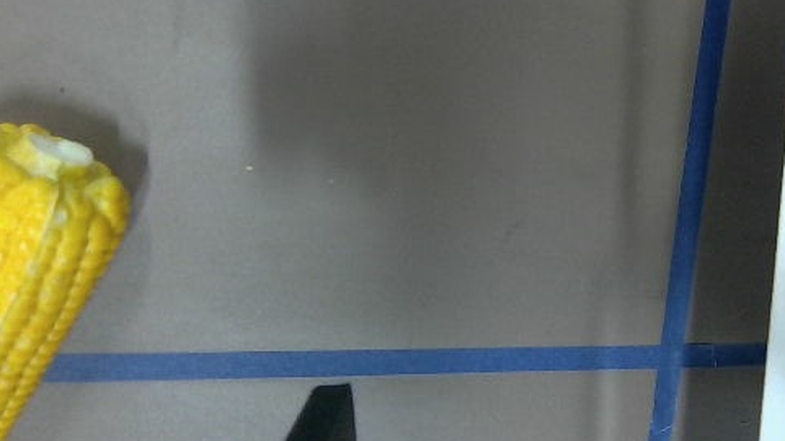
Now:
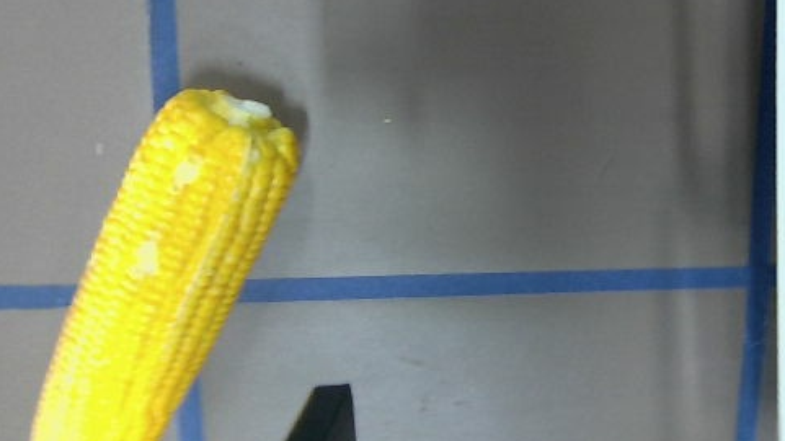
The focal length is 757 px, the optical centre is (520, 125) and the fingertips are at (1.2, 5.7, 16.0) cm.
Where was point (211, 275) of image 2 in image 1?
out of view
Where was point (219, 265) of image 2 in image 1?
[8, 352]
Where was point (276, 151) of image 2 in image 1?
[94, 208]
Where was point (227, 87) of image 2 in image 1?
[42, 120]
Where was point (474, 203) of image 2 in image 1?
[351, 269]
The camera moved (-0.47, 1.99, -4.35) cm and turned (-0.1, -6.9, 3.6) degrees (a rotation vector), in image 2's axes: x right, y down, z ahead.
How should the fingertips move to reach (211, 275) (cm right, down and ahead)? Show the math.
In image 1: out of view, so can't triangulate
Depth by eye ≈ 25.7 cm
Right of the camera = (x − centre x) × depth / focal length = (211 − 520) × 25.7 / 757 = -10.5 cm
Down from the camera = (y − centre y) × depth / focal length = (275 − 125) × 25.7 / 757 = 5.1 cm
From the fingertips = (right, down, depth) − fingertips = (-10.5, 5.1, 25.7) − (1.2, 5.7, 16.0) = (-11.7, -0.6, 9.7) cm
Would the fingertips close on that exact spot? no
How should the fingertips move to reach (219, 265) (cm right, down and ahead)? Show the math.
In image 1: (8, 352)
Lens distortion: small
Corrected for the turn = (8, 352) rotated by (0.1, 6.9, -3.6) degrees = (145, 362)
Shift in y = 362 − 265 = 97 px
Pixels from centre = 362 − 125 = 237 px
Depth = (focal length × move down − pixels from centre × move ahead) / shift = (757 × 1.99 − 237 × (-4.35)) / 97 = (1506.43 − (-1030.95)) / 97 = 2537.38 / 97 = 26.2 cm
Right of the camera = (x − centre x) × depth / focal length = (219 − 520) × 26.2 / 757 = -10.4 cm
Down from the camera = (y − centre y) × depth / focal length = (265 − 125) × 26.2 / 757 = 4.8 cm
From the fingertips = (right, down, depth) − fingertips = (-10.4, 4.8, 26.2) − (1.2, 5.7, 16.0) = (-11.6, -0.9, 10.2) cm
Would the fingertips close on that exact spot? no
